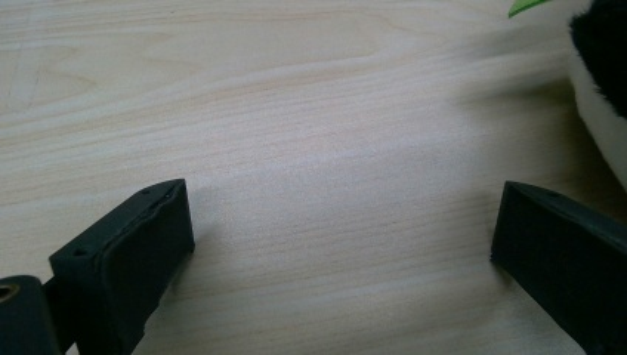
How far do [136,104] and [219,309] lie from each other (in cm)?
8.4

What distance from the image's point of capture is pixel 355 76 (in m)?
0.129

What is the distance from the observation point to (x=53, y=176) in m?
0.110

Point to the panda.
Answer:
(602, 89)

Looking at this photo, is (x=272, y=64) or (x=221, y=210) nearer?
(x=221, y=210)

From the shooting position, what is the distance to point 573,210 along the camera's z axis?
0.068 m

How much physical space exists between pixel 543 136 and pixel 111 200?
0.155 meters

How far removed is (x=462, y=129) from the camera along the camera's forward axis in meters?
0.119

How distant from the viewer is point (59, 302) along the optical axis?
0.057m

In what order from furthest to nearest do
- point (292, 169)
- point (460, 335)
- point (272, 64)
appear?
point (272, 64) → point (292, 169) → point (460, 335)

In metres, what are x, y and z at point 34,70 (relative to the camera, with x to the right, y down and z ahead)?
(-0.114, -0.044, 0.131)

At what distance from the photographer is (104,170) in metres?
0.111

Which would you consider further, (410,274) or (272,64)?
(272,64)

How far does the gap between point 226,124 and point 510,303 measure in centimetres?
11.0

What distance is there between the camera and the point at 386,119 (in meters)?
0.121

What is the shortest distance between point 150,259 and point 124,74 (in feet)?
0.309

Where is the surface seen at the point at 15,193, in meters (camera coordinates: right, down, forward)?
(-0.101, 0.006, 0.108)

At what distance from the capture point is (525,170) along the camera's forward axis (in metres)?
0.111
